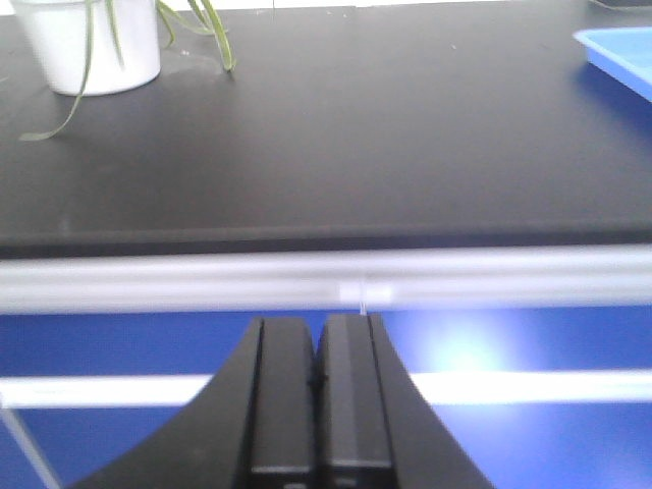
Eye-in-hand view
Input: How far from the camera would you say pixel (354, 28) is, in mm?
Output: Roughly 822mm from the viewpoint.
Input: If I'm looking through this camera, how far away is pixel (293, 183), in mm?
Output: It's roughly 424mm from the lens.
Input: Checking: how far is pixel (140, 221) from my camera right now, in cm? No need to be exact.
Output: The camera is 39cm from pixel (140, 221).
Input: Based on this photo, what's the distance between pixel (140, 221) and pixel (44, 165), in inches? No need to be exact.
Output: Best guess: 6in.
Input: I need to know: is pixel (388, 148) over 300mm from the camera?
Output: Yes.
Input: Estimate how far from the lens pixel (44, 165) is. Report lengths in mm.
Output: About 466mm from the camera.
